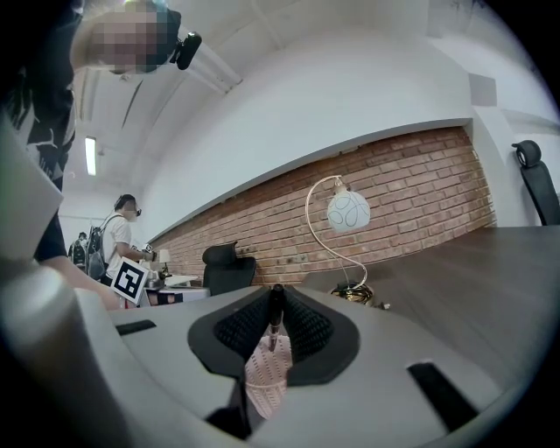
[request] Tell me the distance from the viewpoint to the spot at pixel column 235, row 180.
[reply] about 37.7 in
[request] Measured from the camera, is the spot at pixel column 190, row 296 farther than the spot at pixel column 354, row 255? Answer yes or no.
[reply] no
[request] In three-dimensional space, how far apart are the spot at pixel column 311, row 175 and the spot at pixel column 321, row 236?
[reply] about 15.8 in
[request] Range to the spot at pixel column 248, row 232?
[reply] about 40.8 in
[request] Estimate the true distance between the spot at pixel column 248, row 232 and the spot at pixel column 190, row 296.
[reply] about 32.6 in
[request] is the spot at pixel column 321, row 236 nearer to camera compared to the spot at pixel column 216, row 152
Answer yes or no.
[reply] yes
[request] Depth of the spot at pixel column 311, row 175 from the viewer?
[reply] about 32.8 in
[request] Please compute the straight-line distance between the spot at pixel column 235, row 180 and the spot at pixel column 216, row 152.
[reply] about 18.3 in
